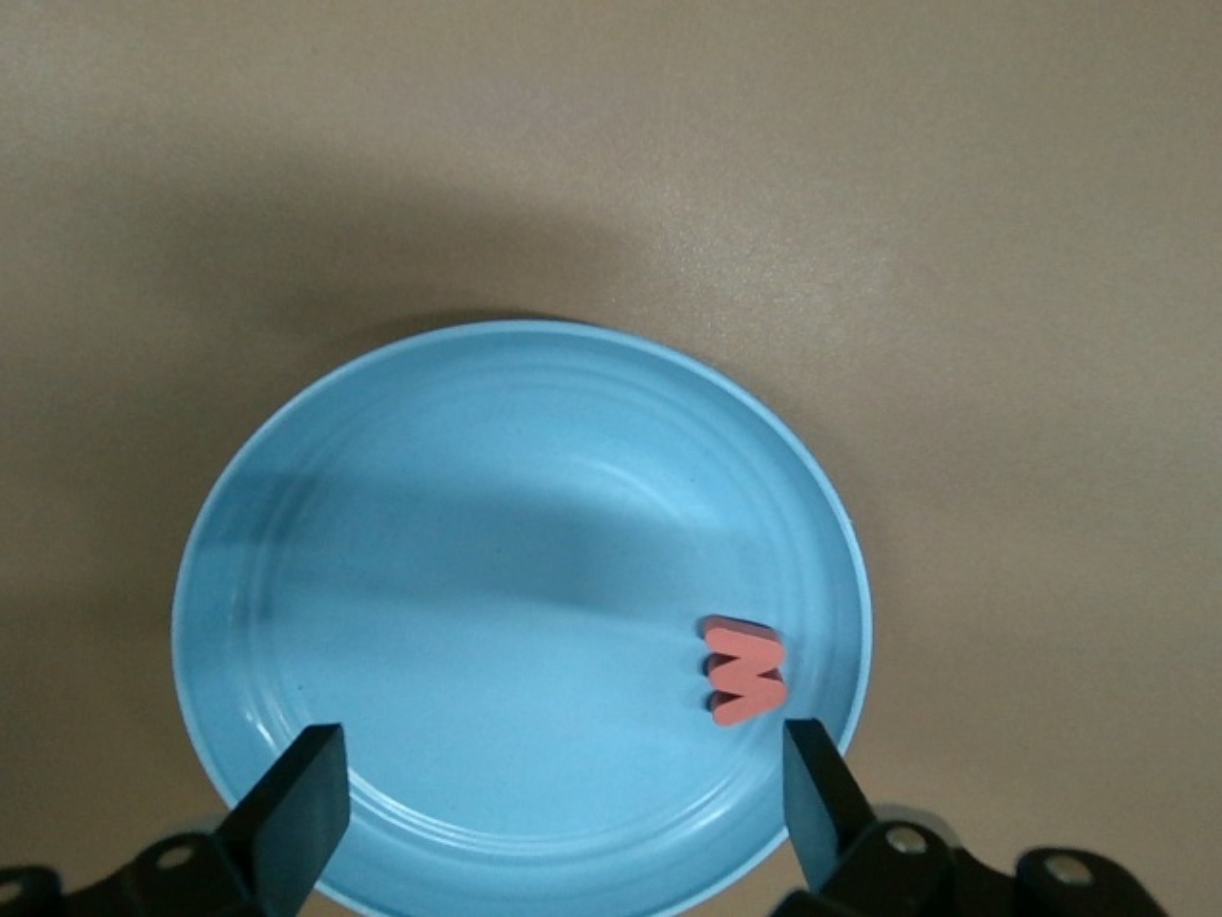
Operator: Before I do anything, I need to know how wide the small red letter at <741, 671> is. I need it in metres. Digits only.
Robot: 0.02
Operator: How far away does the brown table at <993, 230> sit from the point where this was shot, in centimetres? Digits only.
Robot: 21
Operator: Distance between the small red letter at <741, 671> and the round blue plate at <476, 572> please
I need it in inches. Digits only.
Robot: 3
